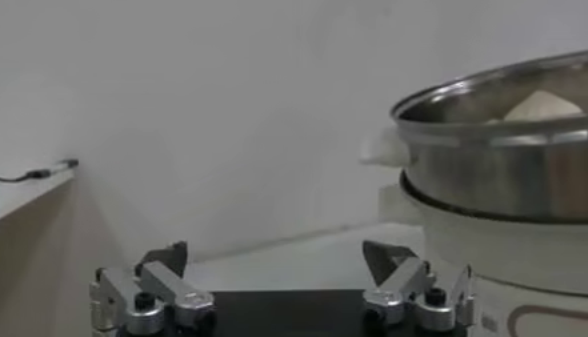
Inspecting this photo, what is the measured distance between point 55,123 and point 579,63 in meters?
0.736

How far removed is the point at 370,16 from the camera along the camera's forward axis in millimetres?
658

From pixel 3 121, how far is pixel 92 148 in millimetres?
162

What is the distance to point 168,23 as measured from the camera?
659 millimetres

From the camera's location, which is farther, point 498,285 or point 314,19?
point 314,19

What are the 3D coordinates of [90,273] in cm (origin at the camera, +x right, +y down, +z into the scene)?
(-36.9, 19.0, 76.7)

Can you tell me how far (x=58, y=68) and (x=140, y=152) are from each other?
19.2cm

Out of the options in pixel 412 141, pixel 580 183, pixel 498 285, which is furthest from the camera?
pixel 412 141

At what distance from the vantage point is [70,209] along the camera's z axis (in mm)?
736

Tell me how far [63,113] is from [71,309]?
0.365 m

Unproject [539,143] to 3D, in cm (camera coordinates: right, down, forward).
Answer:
(15.5, -1.7, 29.2)

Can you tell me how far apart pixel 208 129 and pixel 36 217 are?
35.3cm

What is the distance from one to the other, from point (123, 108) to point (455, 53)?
0.527 meters

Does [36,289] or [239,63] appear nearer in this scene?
[239,63]

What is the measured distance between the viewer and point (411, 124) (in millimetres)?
369

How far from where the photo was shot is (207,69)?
67.7cm

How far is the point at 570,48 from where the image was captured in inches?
26.34

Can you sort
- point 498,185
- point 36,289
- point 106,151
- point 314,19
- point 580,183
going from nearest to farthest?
1. point 580,183
2. point 498,185
3. point 314,19
4. point 106,151
5. point 36,289

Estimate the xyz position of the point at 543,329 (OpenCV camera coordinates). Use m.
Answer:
(0.176, 0.114, 0.333)

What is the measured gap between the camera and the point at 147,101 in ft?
2.263

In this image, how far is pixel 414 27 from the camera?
2.172 feet

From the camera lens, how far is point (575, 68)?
0.490 metres
